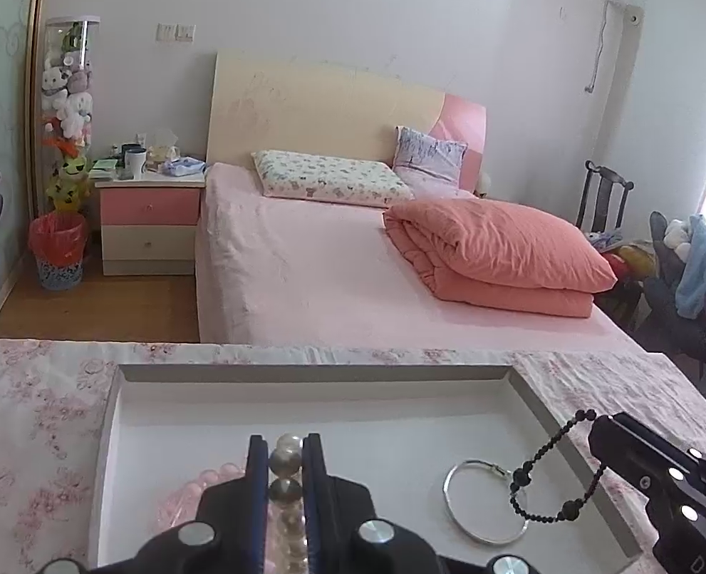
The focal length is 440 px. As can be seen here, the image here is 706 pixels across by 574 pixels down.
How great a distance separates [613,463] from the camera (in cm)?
15.7

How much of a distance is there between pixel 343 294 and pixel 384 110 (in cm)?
138.4

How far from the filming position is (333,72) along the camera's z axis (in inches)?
78.59

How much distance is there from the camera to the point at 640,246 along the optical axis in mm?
2051

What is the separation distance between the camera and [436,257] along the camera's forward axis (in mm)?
1354

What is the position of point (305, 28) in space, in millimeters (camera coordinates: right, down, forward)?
(-179, -1283, 1891)

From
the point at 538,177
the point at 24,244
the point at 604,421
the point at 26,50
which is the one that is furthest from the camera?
the point at 538,177

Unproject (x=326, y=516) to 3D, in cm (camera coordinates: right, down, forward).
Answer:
(-0.4, 4.5, 7.8)

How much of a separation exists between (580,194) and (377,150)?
1785 millimetres

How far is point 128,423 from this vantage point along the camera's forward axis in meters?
0.254

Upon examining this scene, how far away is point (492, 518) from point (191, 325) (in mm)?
1525

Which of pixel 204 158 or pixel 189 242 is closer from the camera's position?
pixel 189 242

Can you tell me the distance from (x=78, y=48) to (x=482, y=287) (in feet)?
6.041

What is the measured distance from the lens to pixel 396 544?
0.067 metres

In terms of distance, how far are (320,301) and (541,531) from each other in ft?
2.906

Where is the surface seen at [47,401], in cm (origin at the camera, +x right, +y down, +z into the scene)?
(-21.8, 7.8, 25.1)

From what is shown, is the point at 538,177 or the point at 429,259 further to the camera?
the point at 538,177

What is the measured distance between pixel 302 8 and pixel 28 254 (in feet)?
5.925

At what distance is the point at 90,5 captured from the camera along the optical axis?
1456mm

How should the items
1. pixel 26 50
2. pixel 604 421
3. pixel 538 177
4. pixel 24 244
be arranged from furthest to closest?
pixel 538 177, pixel 24 244, pixel 26 50, pixel 604 421

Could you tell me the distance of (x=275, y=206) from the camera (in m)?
1.637

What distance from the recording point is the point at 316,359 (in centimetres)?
36.6
